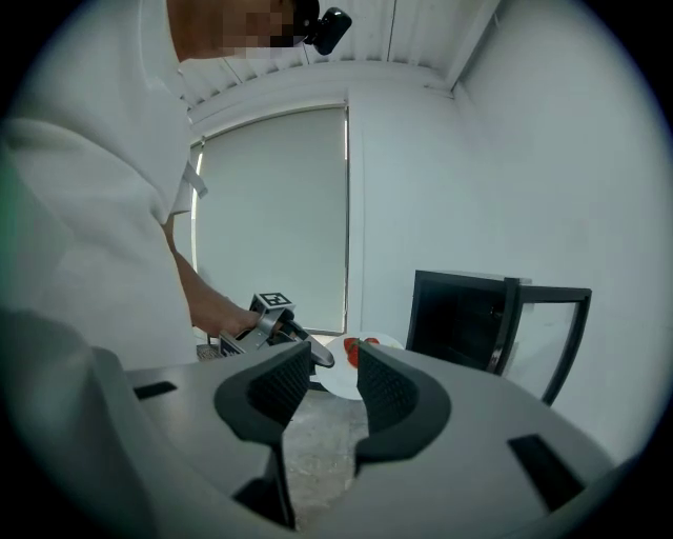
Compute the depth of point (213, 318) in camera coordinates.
It's 23.0 cm away.

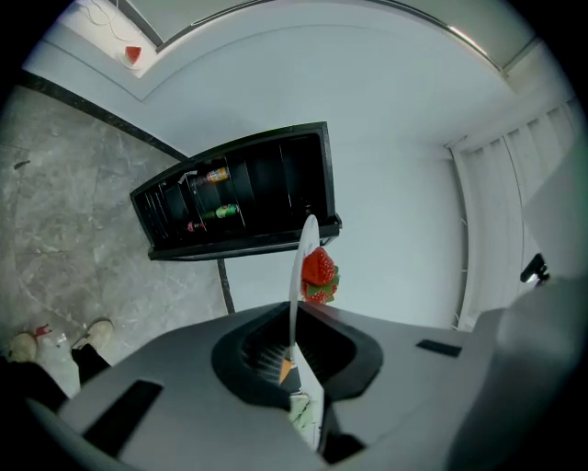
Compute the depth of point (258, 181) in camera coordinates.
It's 67.0 cm away.

